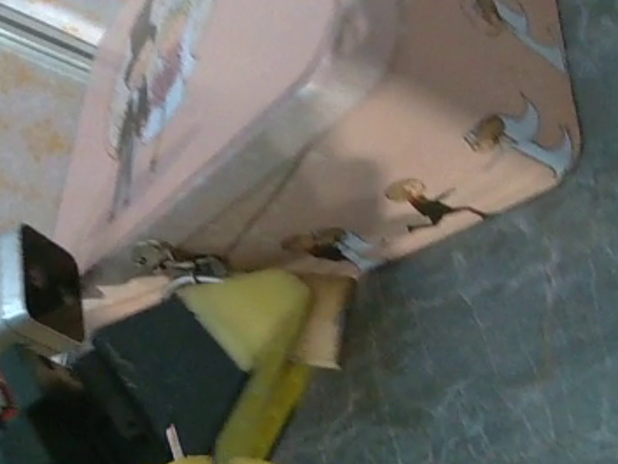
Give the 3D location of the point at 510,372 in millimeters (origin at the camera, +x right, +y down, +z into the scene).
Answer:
(55, 39, 198)

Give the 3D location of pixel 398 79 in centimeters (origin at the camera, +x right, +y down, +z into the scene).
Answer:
(2.1, -3.6, 16.6)

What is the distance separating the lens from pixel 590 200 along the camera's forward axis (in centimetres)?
19.4

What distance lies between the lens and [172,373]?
0.670 feet

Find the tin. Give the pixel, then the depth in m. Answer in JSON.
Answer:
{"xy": [361, 84], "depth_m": 0.163}

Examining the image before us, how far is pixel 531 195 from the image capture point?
210 mm

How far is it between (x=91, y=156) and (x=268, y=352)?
0.17 meters

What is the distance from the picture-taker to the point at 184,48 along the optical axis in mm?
251

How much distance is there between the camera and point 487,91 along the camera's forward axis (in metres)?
0.18

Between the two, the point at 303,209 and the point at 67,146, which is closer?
the point at 303,209

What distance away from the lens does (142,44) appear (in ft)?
1.00

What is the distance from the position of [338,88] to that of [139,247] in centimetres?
10.9

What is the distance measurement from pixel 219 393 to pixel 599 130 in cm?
13.0

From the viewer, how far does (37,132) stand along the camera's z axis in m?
0.82

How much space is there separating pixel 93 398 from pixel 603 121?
0.17 meters

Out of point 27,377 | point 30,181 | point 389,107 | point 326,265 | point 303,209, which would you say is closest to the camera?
point 389,107

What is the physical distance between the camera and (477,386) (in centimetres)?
20.5

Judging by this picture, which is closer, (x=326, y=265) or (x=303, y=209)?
(x=303, y=209)
